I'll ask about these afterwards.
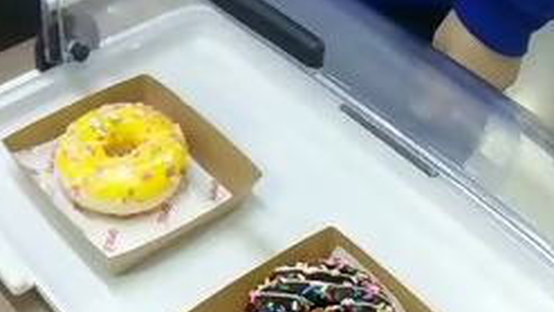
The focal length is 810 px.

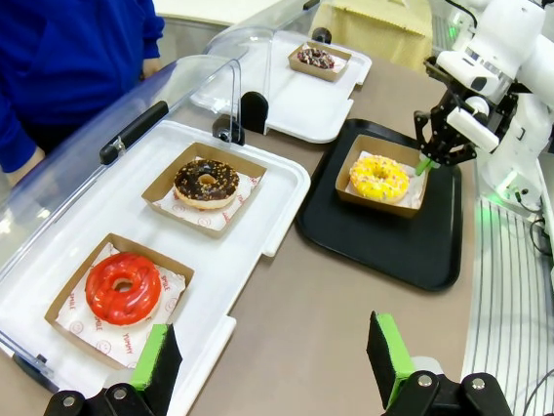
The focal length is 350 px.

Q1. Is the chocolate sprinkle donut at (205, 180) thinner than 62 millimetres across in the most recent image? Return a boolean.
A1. False

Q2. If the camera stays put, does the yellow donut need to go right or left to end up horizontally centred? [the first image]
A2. Right

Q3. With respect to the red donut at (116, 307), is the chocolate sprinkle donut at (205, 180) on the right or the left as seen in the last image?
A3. Right

